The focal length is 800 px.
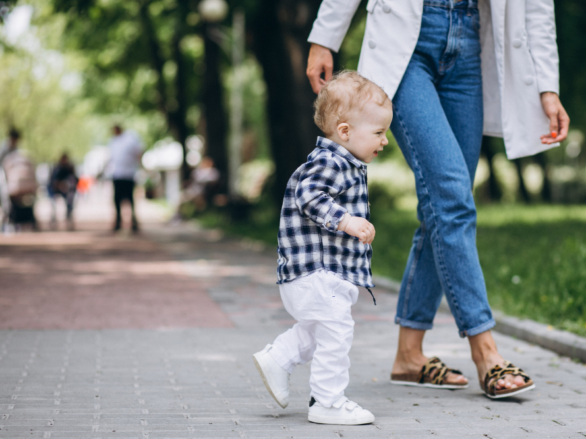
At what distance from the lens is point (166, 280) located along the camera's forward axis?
8006 millimetres

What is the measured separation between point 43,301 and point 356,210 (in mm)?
4124

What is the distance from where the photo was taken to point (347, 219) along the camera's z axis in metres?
2.83

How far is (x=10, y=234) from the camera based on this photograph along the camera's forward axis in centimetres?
1492

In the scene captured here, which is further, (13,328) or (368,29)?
(13,328)

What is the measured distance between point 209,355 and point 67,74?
3712 cm

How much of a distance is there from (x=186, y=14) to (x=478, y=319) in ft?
40.3

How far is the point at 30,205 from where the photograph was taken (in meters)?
15.5

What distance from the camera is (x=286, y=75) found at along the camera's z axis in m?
12.5

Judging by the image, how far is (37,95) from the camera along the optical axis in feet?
130

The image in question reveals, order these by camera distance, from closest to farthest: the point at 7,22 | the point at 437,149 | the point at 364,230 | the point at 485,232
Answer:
the point at 364,230, the point at 437,149, the point at 7,22, the point at 485,232

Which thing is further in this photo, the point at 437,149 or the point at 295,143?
the point at 295,143

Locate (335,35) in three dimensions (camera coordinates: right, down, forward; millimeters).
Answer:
(193, -826, 3580)

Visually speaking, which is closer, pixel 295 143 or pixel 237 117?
pixel 295 143

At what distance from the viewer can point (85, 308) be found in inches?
241

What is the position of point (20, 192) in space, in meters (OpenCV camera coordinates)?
(-5.12, -0.51, 15.08)

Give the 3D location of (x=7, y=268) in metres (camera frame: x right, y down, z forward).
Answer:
(-3.19, 0.55, 8.96)

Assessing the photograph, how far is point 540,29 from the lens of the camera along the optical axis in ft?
11.7

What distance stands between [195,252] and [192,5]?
17.8 feet

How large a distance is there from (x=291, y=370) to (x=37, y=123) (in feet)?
140

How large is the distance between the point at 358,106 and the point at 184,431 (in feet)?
4.52

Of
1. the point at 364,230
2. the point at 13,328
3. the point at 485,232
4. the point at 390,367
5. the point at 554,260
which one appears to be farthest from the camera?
the point at 485,232

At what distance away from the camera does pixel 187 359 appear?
431 cm
